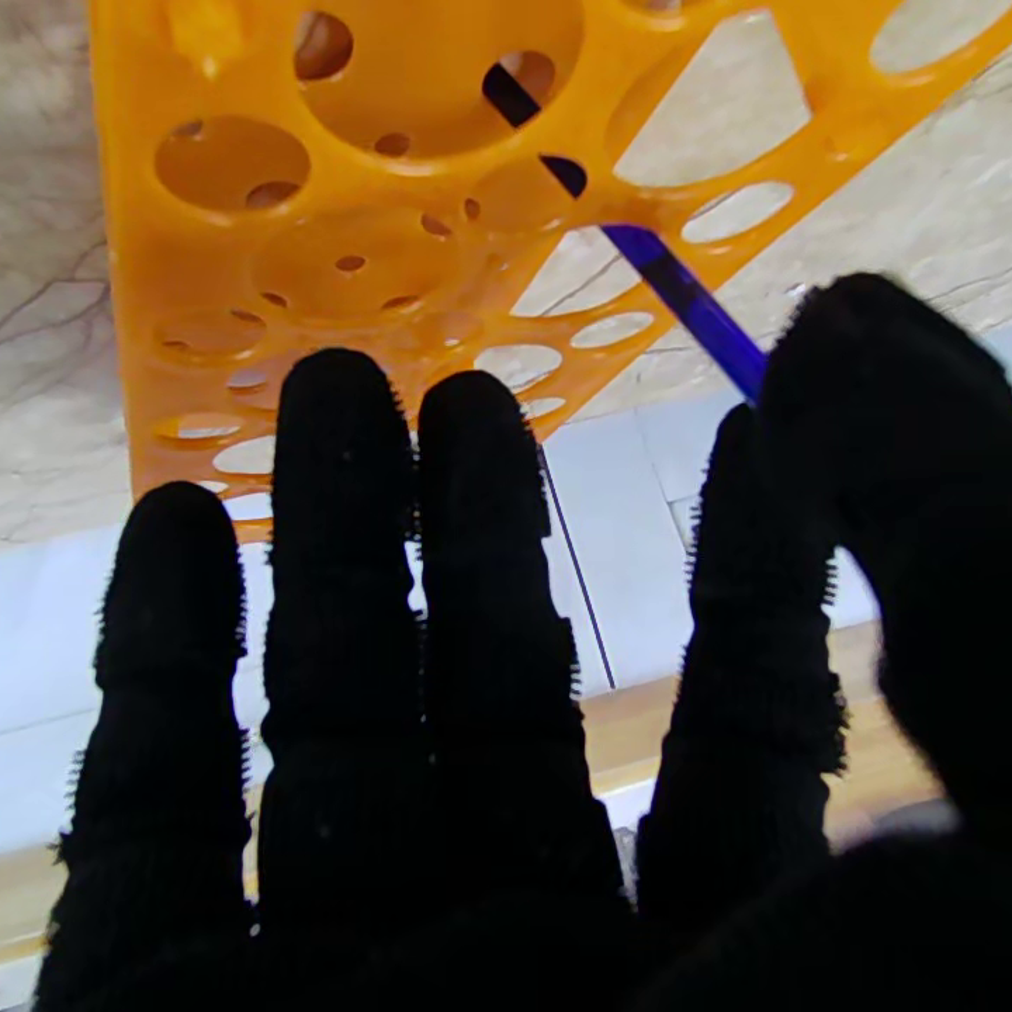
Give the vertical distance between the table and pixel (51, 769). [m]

0.099

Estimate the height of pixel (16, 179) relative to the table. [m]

0.000

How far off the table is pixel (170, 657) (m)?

0.098

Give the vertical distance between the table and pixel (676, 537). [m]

0.060

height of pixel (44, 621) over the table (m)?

0.036

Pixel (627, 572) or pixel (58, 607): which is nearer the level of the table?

pixel (58, 607)

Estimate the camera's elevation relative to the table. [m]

0.116

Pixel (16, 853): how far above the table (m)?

0.129

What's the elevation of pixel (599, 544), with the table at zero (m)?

0.055

